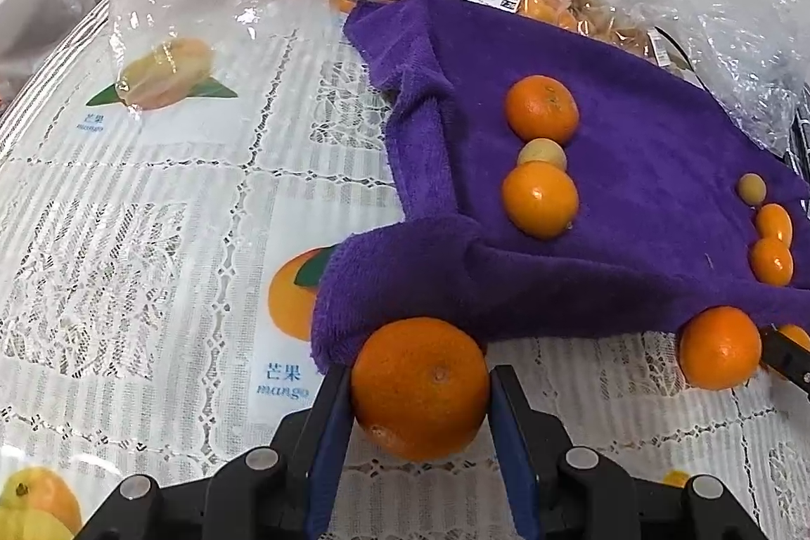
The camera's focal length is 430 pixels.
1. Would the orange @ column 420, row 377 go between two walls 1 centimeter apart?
no
